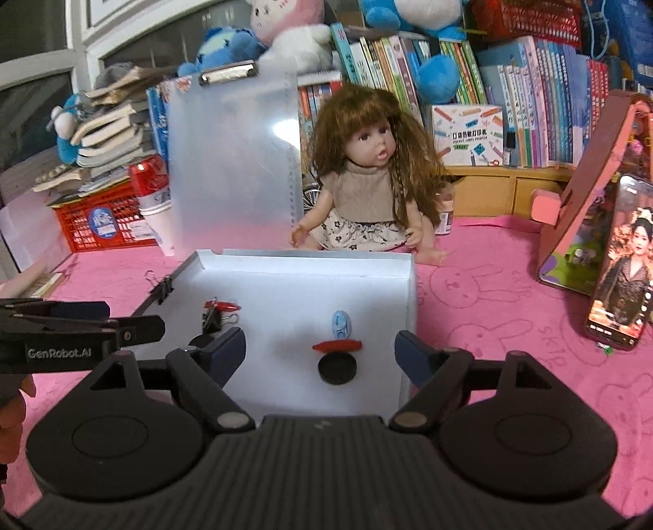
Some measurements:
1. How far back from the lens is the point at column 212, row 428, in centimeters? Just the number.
5.3
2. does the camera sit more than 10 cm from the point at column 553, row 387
No
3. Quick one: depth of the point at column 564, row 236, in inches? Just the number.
10.2
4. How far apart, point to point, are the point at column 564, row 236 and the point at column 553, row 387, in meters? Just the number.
0.293
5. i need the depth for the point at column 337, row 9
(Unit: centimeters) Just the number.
41.8
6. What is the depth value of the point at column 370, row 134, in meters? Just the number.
0.343
